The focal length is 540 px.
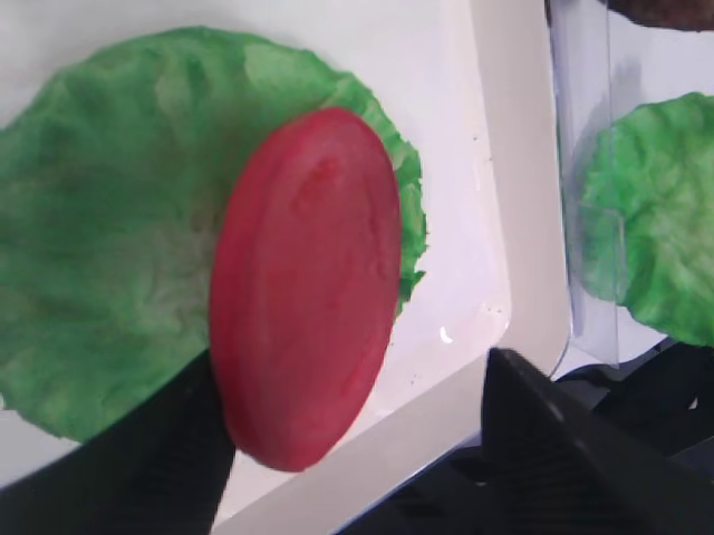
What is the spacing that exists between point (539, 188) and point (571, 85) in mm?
39

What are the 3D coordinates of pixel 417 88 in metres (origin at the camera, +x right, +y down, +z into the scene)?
(0.019, -0.050, 0.179)

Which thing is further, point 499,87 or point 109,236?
point 499,87

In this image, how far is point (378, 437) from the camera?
0.220m

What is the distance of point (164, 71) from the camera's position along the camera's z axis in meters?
0.122

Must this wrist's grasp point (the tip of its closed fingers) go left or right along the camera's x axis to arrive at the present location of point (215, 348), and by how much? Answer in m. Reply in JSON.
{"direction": "left", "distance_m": 0.027}

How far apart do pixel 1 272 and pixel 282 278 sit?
0.065 meters

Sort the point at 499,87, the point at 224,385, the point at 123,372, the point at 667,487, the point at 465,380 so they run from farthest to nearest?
the point at 465,380 → the point at 499,87 → the point at 123,372 → the point at 224,385 → the point at 667,487

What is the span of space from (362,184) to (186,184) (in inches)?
1.70

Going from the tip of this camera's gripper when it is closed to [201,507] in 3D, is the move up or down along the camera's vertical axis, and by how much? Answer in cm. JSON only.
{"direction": "down", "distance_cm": 1.9}

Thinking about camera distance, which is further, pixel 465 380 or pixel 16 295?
pixel 465 380

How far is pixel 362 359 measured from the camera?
0.138 m

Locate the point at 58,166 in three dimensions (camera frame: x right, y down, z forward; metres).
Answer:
(-0.064, -0.016, 0.118)

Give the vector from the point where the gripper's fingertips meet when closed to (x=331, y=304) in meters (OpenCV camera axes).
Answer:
(-0.007, -0.014, 0.001)

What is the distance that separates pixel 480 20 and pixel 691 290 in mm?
148

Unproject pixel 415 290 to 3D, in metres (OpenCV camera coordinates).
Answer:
(0.022, 0.018, 0.209)

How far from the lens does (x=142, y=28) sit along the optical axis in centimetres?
13.5

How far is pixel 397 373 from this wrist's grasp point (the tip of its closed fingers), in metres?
0.103

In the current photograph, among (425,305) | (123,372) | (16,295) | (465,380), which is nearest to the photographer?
(16,295)

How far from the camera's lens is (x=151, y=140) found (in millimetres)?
126

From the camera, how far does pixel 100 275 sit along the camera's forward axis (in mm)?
132

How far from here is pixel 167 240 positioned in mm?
137

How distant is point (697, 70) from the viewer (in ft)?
0.820

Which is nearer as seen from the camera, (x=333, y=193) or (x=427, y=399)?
(x=333, y=193)

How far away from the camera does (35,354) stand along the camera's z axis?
13.0 cm

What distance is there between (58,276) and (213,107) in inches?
2.09

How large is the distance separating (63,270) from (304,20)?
90mm
